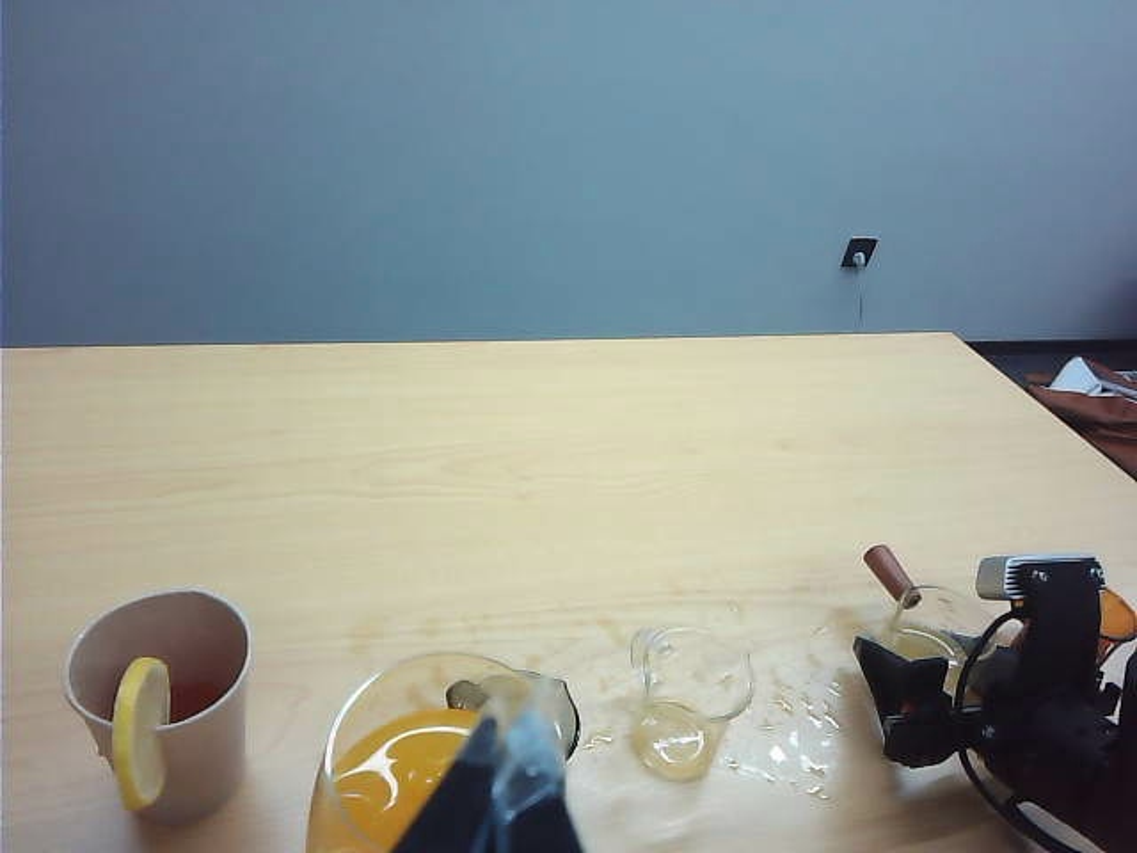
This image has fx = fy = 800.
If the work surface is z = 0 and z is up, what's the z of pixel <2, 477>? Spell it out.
zero millimetres
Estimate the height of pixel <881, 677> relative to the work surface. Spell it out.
thirty-seven millimetres
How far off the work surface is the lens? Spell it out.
four hundred three millimetres
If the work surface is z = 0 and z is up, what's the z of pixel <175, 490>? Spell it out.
zero millimetres
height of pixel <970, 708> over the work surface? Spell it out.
sixty-seven millimetres
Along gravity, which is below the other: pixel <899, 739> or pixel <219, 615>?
pixel <899, 739>
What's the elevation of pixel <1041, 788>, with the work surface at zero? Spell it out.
seventy-four millimetres
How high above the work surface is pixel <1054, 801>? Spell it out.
seventy-four millimetres
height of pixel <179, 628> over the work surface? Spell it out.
seventy-three millimetres
